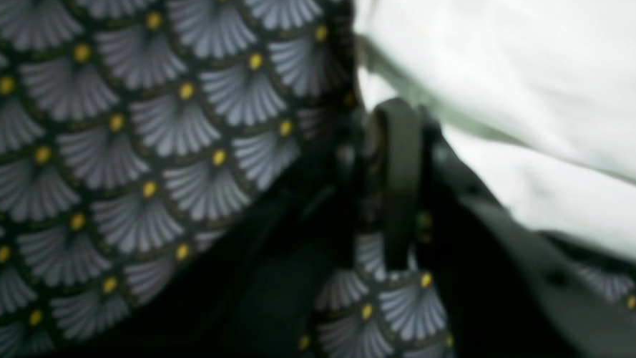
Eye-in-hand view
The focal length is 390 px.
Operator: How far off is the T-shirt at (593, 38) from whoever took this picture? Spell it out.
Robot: fifteen centimetres
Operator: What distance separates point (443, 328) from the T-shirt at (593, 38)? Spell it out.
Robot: fourteen centimetres
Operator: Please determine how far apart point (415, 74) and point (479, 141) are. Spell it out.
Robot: four centimetres
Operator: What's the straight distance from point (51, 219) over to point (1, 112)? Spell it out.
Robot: four centimetres
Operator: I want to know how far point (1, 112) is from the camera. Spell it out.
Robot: sixteen centimetres
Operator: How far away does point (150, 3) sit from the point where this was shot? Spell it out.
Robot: fifteen centimetres
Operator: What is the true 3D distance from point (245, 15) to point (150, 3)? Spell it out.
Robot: three centimetres
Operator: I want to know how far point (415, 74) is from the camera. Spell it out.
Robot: fourteen centimetres
